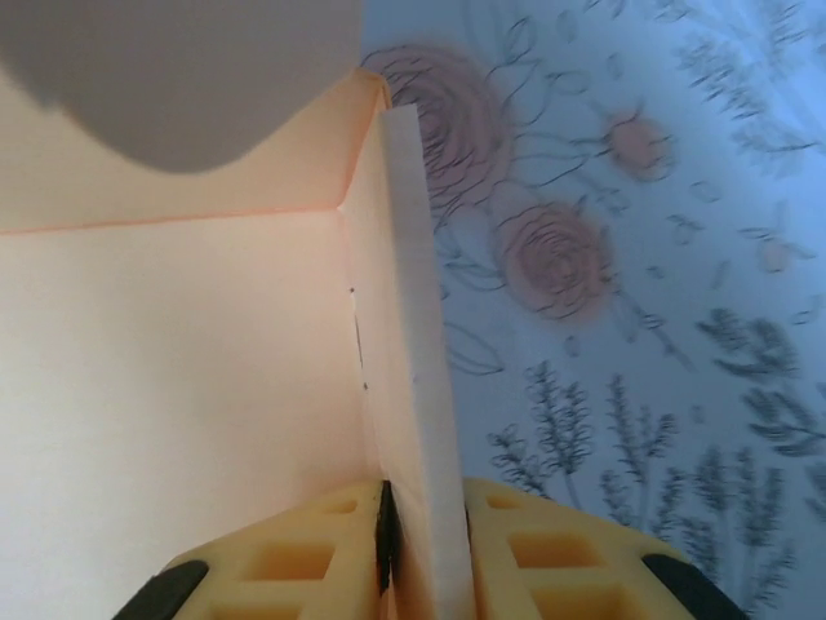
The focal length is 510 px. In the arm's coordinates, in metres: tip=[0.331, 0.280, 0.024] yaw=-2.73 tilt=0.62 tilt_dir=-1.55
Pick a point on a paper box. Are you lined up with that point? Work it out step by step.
Paper box: at (222, 348)
Spot straight below the gripper: (409, 489)
Offset right in the image ≈ -0.036 m
Offset up in the image ≈ 0.029 m
Image right, in the arm's axes = (cos(yaw), sin(yaw)) = (cos(-2.73), sin(-2.73)) = (-0.916, -0.400)
Image up, in the arm's axes = (-sin(yaw), cos(yaw)) = (0.400, -0.916)
Move = offset right × image right + offset up × image up = -0.036 × (-0.916, -0.400) + 0.029 × (0.400, -0.916) = (0.045, -0.012) m
Goal = tip + move = (0.331, 0.280) + (0.045, -0.012) = (0.376, 0.268) m
Length of the move = √(0.045² + (-0.012)²) = 0.047 m
Lined up (within 0.02 m)? 0.047 ≥ 0.02, so no
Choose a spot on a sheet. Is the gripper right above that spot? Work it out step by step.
Sheet: at (626, 149)
Spot straight below the gripper: (409, 489)
Offset right in the image ≈ 0.056 m
Offset up in the image ≈ 0.078 m
Image right, in the arm's axes = (cos(yaw), sin(yaw)) = (cos(-2.73), sin(-2.73)) = (-0.916, -0.400)
Image up, in the arm's axes = (-sin(yaw), cos(yaw)) = (0.400, -0.916)
Move = offset right × image right + offset up × image up = 0.056 × (-0.916, -0.400) + 0.078 × (0.400, -0.916) = (-0.020, -0.094) m
Goal = tip + move = (0.331, 0.280) + (-0.020, -0.094) = (0.311, 0.186) m
Length of the move = √((-0.020)² + (-0.094)²) = 0.096 m
Lined up (within 0.02 m)? 0.096 ≥ 0.02, so no
